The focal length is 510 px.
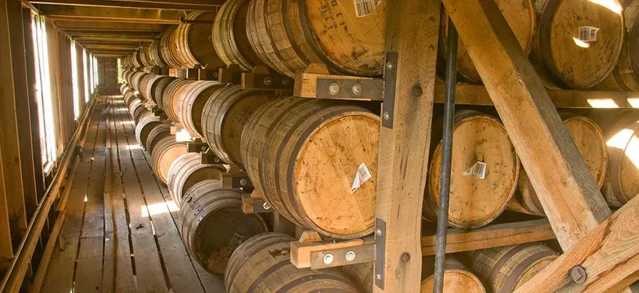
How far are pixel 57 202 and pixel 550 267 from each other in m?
6.36

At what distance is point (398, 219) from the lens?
239 centimetres

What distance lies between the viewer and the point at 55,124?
740cm

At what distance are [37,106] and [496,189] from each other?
4830 millimetres

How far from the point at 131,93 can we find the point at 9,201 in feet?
54.1

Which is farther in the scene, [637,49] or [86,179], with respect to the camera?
[86,179]

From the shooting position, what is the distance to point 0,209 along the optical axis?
146 inches

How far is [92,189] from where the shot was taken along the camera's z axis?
820cm

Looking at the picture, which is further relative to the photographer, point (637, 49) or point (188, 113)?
point (188, 113)

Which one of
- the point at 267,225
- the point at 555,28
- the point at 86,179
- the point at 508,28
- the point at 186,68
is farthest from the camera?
the point at 86,179

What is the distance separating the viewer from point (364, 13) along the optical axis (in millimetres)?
2225

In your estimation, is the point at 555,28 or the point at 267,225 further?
the point at 267,225

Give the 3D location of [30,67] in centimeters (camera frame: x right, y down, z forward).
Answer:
(-298, -81, 525)

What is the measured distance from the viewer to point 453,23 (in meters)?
2.25

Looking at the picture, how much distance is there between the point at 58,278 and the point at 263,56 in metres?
3.24

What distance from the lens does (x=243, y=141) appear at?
9.81 ft

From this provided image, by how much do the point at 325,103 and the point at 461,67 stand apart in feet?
2.24

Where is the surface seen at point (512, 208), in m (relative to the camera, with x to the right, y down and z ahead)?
(1.10, 0.35, 2.90)

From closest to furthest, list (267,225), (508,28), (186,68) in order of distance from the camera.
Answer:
(508,28), (267,225), (186,68)

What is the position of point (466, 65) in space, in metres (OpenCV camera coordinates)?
(0.71, -0.39, 2.48)

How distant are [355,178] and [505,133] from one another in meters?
0.80

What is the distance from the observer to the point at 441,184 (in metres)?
2.31

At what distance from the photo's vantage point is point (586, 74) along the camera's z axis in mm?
2713
